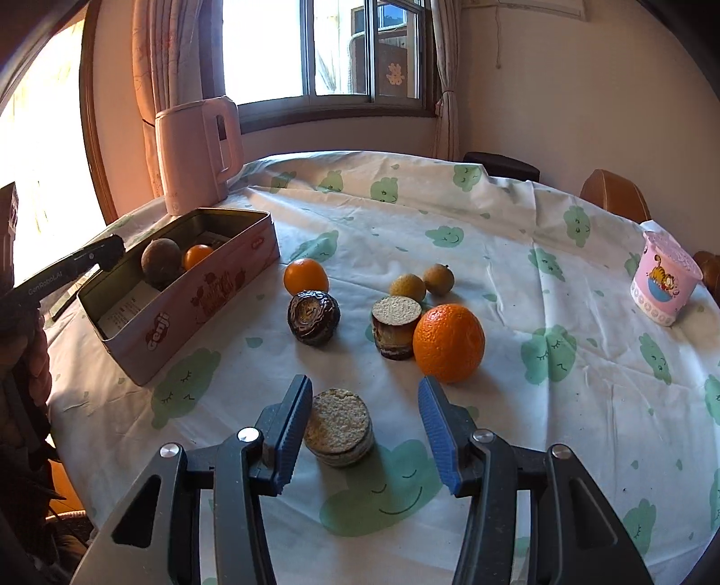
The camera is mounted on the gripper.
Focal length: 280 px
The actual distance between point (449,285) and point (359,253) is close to 0.100 m.
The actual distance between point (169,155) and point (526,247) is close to 0.589 m.
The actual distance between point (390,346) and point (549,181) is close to 2.434 m.
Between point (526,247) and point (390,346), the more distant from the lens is point (526,247).
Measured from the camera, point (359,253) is 0.272 m away.
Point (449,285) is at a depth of 0.214 m.
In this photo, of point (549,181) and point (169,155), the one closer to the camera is point (169,155).
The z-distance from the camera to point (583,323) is 0.189 m.
